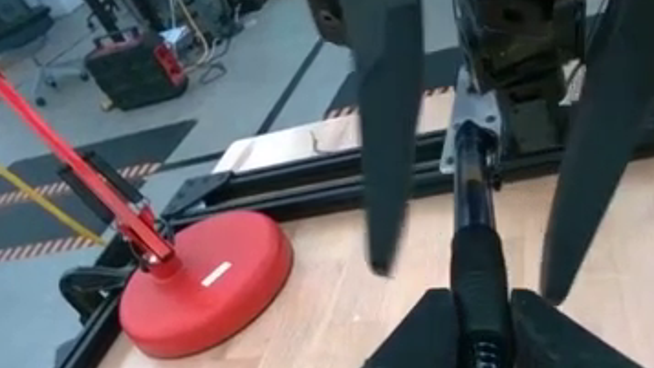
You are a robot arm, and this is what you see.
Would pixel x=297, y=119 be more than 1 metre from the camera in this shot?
yes
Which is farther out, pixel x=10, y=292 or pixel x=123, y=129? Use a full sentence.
Looking at pixel x=10, y=292 and pixel x=123, y=129, the one further back is pixel x=123, y=129.
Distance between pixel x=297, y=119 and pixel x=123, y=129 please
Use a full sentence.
Measured in 3D, the distance from pixel x=297, y=119 to pixel x=123, y=129 is 1.447 metres.
